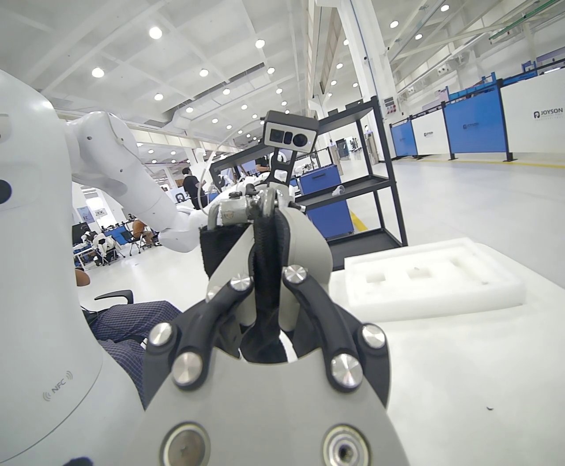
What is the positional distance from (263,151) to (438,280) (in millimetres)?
855

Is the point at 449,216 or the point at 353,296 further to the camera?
the point at 449,216

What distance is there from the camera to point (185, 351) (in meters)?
0.064

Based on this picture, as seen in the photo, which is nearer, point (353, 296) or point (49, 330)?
point (49, 330)

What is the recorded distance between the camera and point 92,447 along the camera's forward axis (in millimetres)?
236

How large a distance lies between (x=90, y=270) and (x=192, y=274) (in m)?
3.734

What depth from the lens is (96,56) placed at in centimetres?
351.3

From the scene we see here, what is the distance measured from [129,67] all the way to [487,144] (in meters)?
6.732

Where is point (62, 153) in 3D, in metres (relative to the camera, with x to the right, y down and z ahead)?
(-0.261, -0.096, 0.254)

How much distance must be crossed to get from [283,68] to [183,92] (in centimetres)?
289.9

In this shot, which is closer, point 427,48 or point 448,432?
point 448,432

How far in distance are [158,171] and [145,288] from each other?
4568mm

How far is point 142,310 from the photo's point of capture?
1.040 meters

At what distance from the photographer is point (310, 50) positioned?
482.9 centimetres

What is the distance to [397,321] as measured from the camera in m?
0.389

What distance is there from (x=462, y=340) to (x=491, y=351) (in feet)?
0.128

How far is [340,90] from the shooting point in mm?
6039

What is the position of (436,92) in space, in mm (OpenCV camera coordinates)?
(4217, -3435, 4870)

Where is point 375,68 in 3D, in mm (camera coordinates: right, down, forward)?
(1859, -2820, 3464)

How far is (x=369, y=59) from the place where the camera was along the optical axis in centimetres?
341.9

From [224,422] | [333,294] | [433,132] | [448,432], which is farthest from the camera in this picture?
[433,132]

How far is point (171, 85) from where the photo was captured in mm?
5070

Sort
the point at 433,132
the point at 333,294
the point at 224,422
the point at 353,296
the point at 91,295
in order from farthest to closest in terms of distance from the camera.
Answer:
the point at 433,132, the point at 91,295, the point at 333,294, the point at 353,296, the point at 224,422
